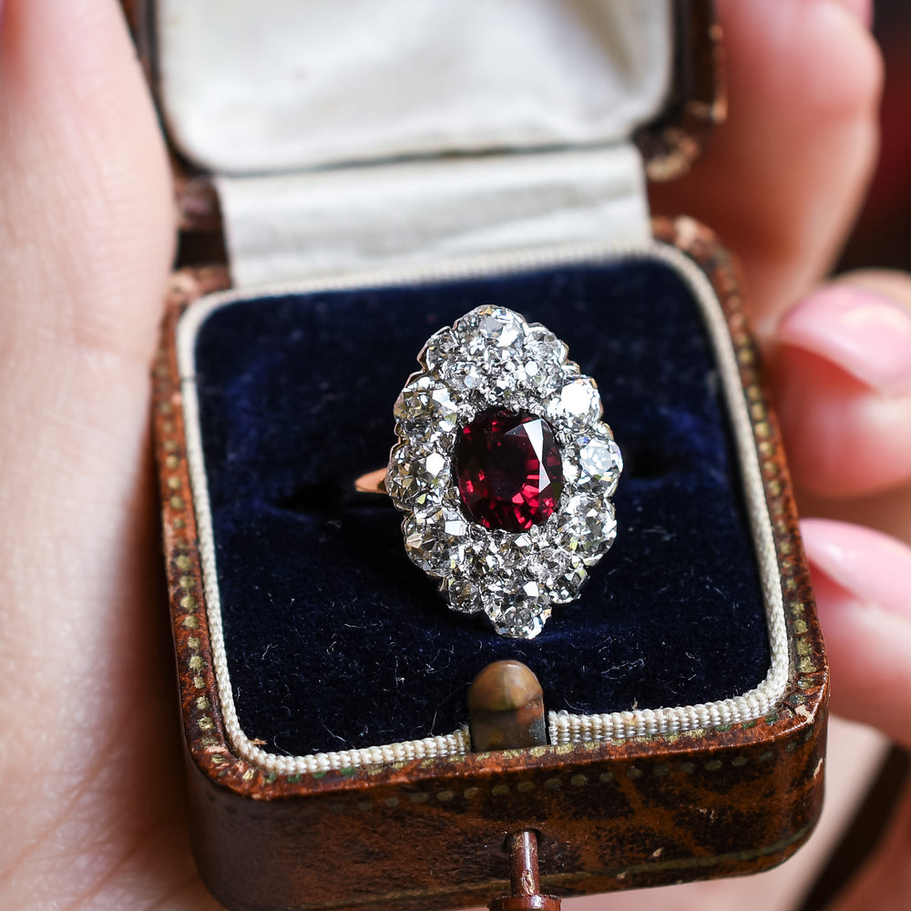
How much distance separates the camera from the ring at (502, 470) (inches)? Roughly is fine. The ring at (502, 470) sits about 4 inches away.
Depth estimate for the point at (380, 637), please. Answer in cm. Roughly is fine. Estimated at 10 centimeters.
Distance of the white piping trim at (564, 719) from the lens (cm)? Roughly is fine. About 9 centimeters.
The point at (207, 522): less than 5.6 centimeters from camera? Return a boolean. False
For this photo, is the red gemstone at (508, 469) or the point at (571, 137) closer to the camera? The red gemstone at (508, 469), by the look of it.
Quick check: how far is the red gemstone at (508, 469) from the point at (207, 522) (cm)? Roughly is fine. approx 2 centimeters
